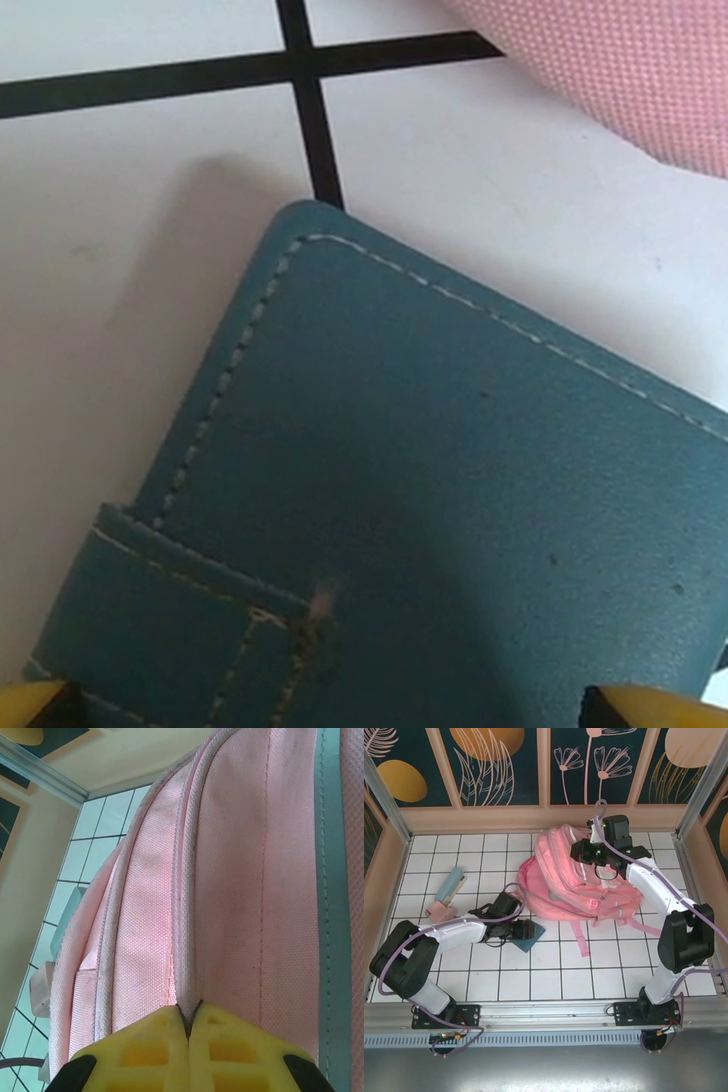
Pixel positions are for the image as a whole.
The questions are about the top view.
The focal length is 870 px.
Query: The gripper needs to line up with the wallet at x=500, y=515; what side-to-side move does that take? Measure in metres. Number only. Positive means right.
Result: 0.020
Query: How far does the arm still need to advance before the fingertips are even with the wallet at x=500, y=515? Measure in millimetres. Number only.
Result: 20
